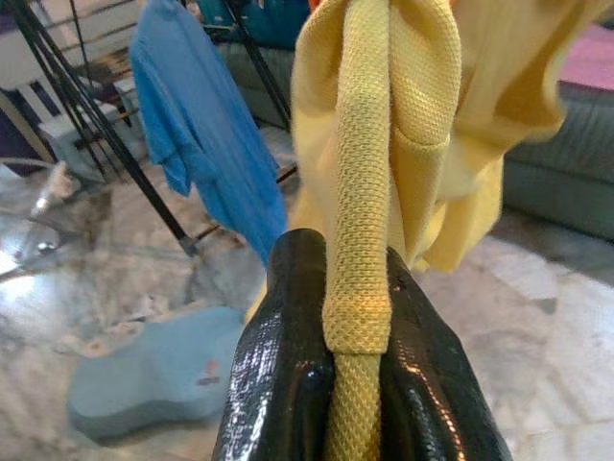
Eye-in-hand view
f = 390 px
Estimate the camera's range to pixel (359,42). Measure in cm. 7.3 cm
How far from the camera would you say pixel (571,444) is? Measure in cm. 74.8 cm
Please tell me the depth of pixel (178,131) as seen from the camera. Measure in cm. 61.0 cm
